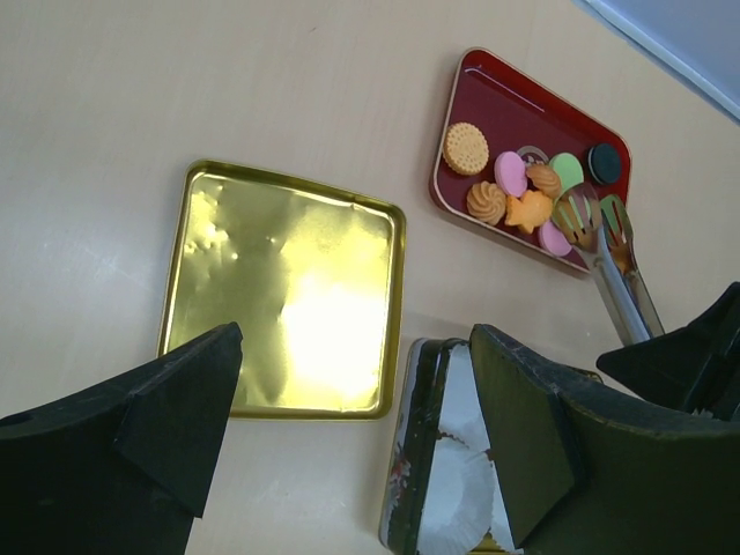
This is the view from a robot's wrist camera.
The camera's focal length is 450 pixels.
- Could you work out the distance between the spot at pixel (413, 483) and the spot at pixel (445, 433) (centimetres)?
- About 6.1 centimetres apart.
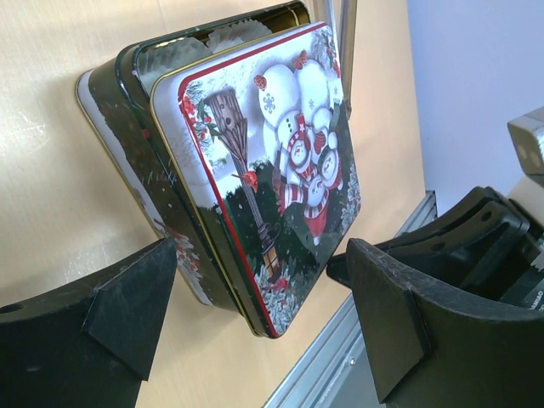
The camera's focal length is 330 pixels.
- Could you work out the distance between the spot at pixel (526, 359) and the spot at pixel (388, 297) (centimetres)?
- About 4.9 centimetres apart.
